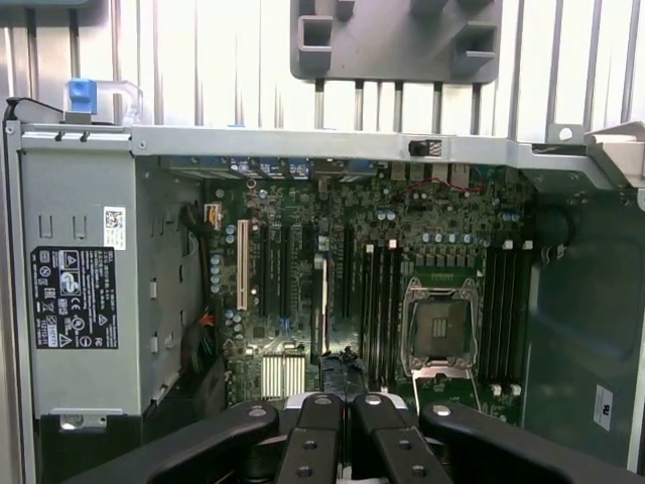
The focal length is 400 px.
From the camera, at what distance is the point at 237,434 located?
0.298 ft

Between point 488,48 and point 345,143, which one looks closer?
point 345,143

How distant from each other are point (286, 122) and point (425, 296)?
0.733 ft

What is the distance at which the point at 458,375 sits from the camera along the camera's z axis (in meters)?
0.398

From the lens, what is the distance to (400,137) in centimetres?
23.6

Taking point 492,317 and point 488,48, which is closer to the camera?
point 488,48

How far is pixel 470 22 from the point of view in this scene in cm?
35.2

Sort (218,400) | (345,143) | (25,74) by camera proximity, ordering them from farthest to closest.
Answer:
(25,74) → (218,400) → (345,143)

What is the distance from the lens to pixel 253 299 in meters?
0.393

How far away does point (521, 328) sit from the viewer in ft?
1.332

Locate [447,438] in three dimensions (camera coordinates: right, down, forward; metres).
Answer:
(0.030, 0.046, 0.094)

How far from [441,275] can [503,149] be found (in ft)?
0.598

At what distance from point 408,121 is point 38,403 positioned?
15.10 inches

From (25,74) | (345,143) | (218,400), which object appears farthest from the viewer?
(25,74)

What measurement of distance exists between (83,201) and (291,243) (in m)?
0.193

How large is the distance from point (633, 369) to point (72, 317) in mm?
367

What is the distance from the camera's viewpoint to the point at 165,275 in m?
0.296

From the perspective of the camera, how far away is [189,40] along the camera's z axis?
0.392m

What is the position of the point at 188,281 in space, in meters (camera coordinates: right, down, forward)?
(-0.118, 0.031, 0.353)

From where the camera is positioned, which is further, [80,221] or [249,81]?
[249,81]

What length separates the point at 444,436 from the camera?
0.095m

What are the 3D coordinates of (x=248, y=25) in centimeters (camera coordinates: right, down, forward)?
(-7.3, -21.9, 39.1)

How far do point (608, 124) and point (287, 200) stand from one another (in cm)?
34.5
